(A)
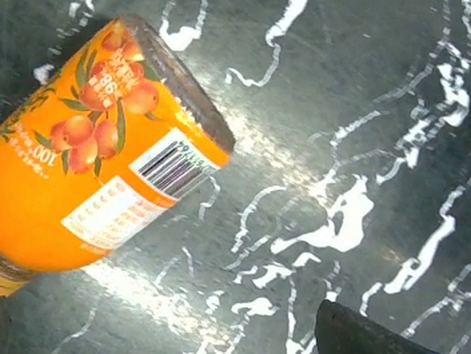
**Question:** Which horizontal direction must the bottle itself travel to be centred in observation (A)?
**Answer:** right

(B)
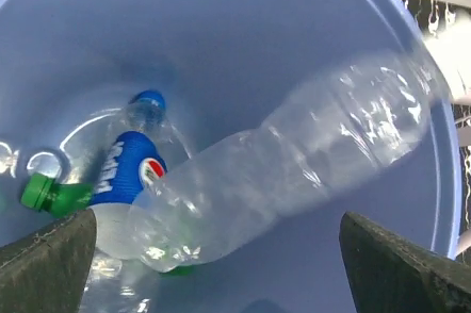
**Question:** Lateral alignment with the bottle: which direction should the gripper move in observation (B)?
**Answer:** right

